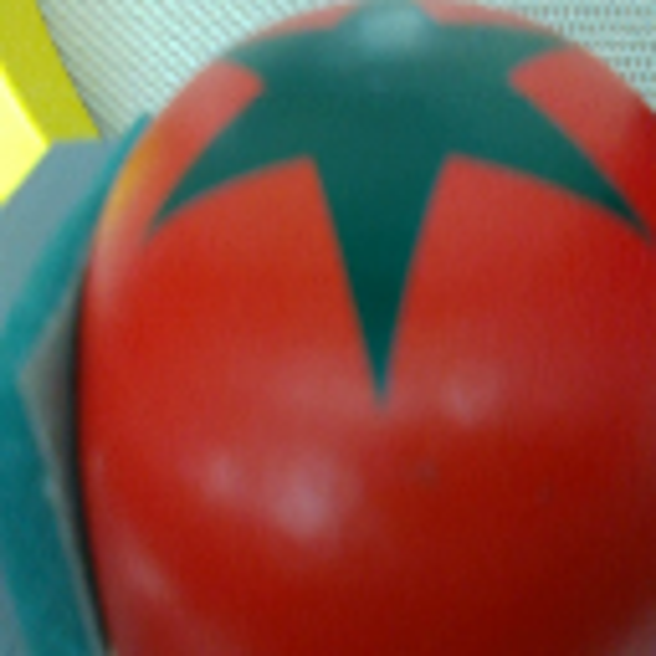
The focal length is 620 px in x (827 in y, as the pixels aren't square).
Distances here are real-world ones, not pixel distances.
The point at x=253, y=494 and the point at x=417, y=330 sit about 0.013 m from each other.
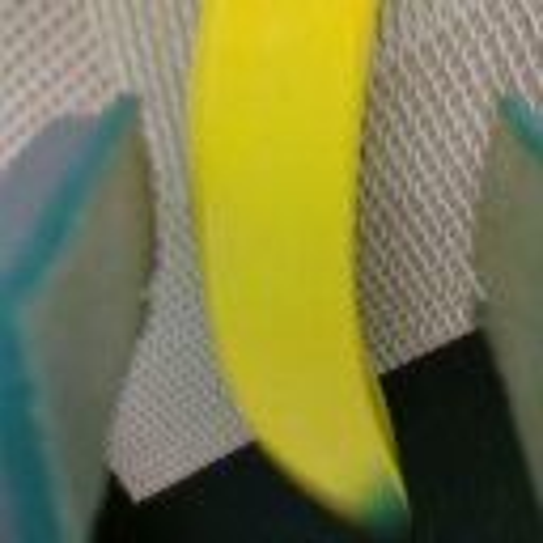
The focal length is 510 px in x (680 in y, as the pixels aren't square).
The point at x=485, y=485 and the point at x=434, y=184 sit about 0.055 m from each other.
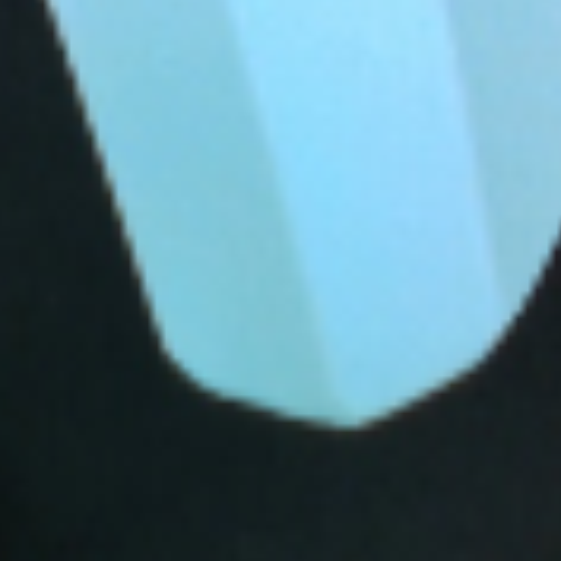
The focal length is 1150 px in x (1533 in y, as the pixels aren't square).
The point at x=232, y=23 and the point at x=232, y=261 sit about 0.018 m from each other.
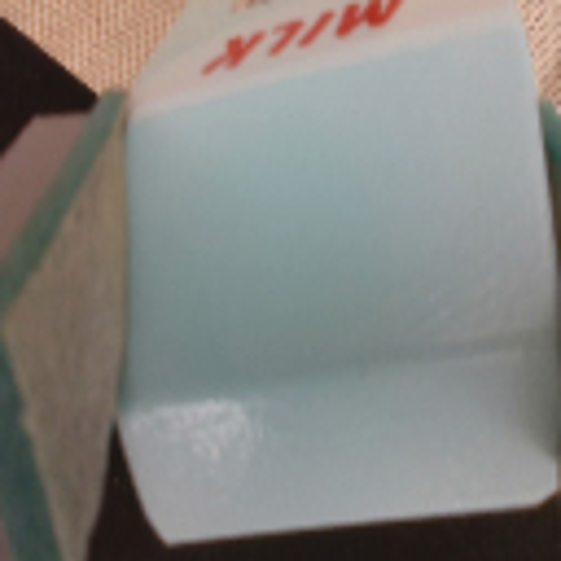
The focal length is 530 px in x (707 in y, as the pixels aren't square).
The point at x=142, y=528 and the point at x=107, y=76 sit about 0.125 m from each other.
